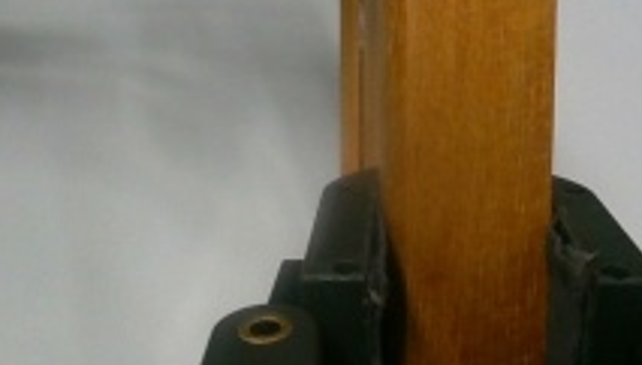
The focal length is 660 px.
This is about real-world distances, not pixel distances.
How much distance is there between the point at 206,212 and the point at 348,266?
0.655 ft

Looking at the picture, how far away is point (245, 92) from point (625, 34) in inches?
8.39

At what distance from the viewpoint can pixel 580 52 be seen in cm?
34.2

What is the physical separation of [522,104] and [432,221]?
0.060ft

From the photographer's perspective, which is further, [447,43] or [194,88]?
[194,88]

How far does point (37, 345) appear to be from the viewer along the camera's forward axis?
23.0 centimetres

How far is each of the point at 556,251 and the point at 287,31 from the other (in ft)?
0.956

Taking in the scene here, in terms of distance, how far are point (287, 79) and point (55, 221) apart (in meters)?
0.124

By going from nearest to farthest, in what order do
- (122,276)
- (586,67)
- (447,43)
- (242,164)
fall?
(447,43)
(122,276)
(242,164)
(586,67)

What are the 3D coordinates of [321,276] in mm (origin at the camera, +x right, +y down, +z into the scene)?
(0, 10, 73)

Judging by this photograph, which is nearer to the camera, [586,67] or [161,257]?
[161,257]

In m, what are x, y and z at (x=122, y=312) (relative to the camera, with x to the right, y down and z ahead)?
(-0.069, 0.046, 0.238)

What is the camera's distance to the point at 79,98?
1.036 feet

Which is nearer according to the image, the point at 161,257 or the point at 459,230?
the point at 459,230

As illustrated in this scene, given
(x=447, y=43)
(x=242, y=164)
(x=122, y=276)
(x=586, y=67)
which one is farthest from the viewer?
(x=586, y=67)

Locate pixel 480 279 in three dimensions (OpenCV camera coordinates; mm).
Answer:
(20, 12, 80)

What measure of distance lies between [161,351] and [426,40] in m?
0.179

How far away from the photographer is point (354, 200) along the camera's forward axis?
0.093 m

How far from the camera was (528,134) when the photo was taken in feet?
0.259

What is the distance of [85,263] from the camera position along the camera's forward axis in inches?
9.94

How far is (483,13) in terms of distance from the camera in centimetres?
7.8

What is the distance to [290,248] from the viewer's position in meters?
0.256

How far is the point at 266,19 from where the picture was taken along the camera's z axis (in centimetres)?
35.9
